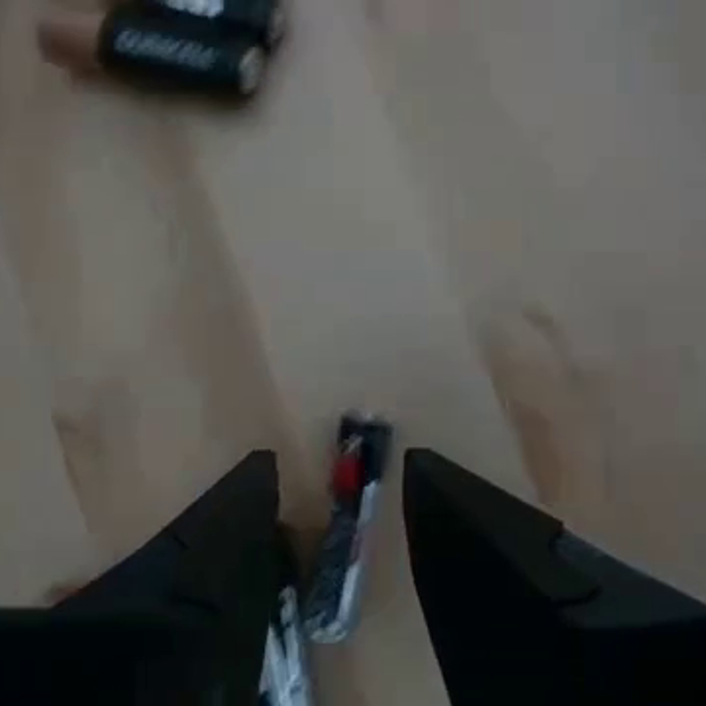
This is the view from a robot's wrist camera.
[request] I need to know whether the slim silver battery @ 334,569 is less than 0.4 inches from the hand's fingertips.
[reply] no
